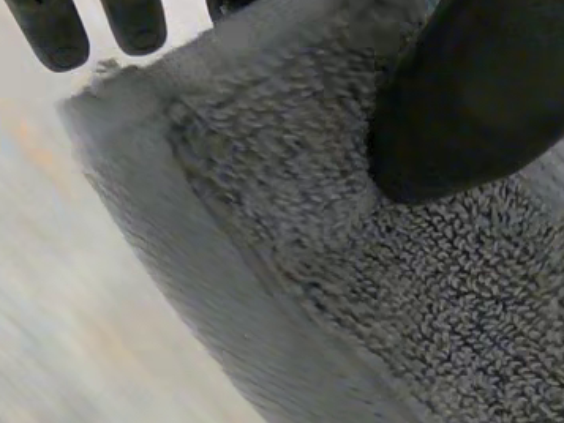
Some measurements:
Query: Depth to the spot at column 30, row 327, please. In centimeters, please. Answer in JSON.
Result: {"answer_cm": 53.1}
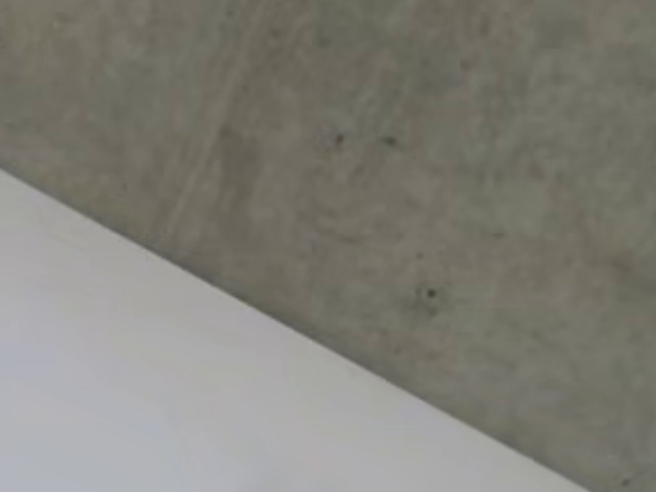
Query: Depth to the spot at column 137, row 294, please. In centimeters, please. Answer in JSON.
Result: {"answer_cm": 66.0}
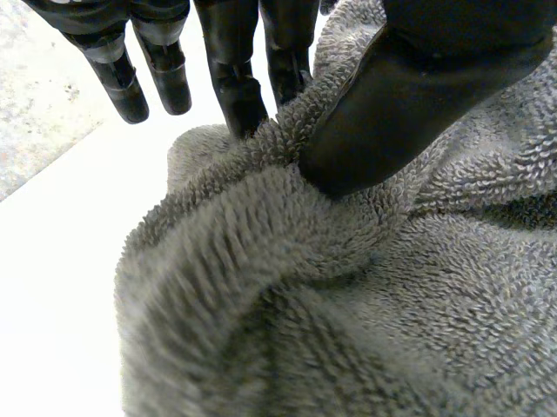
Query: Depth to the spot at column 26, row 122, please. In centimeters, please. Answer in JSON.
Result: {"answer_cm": 52.8}
